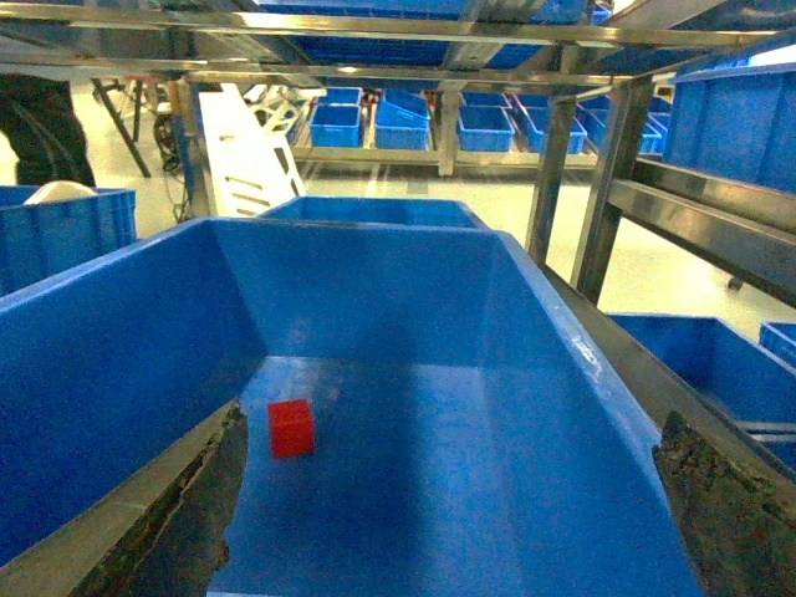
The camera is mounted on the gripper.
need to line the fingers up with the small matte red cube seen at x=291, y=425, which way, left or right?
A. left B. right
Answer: A
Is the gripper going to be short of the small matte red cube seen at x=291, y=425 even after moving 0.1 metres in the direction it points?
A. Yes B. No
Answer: A
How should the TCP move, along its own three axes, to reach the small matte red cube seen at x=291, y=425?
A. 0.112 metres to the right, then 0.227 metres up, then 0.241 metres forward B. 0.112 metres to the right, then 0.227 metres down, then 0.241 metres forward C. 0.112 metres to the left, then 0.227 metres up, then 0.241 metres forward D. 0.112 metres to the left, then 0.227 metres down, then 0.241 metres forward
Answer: D
